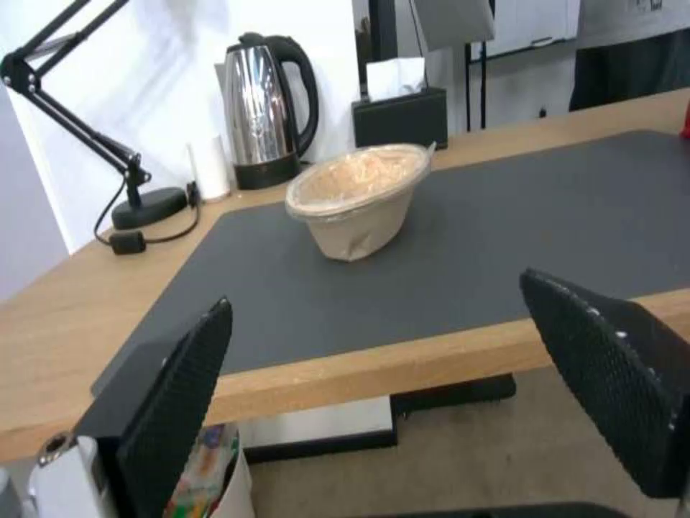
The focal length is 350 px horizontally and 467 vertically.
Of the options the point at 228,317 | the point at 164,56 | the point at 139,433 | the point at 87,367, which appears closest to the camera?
the point at 139,433

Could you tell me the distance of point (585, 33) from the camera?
120.6 centimetres

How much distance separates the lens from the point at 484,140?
30.24 inches

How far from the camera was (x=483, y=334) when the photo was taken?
242 millimetres

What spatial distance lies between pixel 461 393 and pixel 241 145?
1.05 metres

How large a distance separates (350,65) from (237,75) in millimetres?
265

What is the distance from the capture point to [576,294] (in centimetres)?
9.5

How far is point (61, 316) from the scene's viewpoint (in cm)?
39.9

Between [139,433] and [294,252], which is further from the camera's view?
[294,252]

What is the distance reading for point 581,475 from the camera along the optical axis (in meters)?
1.04

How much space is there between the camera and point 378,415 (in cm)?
123.1

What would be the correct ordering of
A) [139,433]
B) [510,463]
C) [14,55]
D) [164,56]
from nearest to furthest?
[139,433]
[14,55]
[164,56]
[510,463]

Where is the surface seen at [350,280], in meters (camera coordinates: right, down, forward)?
(0.005, 0.012, 0.339)

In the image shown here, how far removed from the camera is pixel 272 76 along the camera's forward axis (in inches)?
27.87

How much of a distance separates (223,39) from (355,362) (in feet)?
2.52

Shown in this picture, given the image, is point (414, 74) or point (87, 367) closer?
point (87, 367)

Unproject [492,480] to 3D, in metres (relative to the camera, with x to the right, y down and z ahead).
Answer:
(0.457, 0.501, 1.070)

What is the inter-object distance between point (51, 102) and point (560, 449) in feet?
4.89

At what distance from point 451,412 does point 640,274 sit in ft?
3.67

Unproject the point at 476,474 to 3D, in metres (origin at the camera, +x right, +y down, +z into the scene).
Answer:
(0.414, 0.496, 1.093)

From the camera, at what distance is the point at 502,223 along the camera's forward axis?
0.39 m

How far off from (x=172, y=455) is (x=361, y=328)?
0.655 ft

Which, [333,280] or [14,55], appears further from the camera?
[14,55]
